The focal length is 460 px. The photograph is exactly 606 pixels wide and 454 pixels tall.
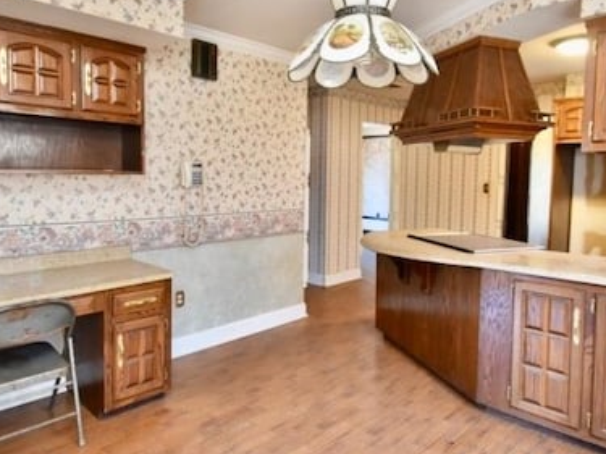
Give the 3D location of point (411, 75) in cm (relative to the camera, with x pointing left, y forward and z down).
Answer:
(-47, 187, -65)

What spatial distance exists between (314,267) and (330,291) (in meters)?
0.47

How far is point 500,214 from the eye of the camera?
5287 millimetres

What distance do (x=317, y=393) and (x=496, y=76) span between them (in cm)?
237

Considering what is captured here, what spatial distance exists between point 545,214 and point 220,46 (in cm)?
368

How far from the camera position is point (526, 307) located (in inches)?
99.1

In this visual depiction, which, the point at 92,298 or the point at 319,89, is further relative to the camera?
the point at 319,89

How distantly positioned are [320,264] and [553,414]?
3.52 metres

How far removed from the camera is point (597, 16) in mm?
2261

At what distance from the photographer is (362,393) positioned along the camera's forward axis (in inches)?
121

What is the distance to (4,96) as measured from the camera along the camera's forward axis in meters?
2.50

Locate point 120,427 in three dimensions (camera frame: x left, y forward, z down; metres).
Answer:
(1.01, 2.77, 1.11)

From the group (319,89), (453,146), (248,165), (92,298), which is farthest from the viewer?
(319,89)

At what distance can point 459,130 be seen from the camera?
111 inches

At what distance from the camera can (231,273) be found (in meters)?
4.09

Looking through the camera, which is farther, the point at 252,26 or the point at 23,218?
the point at 252,26

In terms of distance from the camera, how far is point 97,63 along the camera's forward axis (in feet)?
9.17

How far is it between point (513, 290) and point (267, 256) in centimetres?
235

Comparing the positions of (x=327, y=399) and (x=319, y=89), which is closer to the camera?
(x=327, y=399)

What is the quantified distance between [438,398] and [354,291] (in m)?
2.59

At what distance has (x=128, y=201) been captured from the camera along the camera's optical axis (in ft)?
11.2

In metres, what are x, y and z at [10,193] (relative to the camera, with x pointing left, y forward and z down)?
(1.75, 2.89, -0.22)

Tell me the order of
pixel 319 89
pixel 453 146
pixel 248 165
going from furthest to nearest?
pixel 319 89 > pixel 248 165 > pixel 453 146
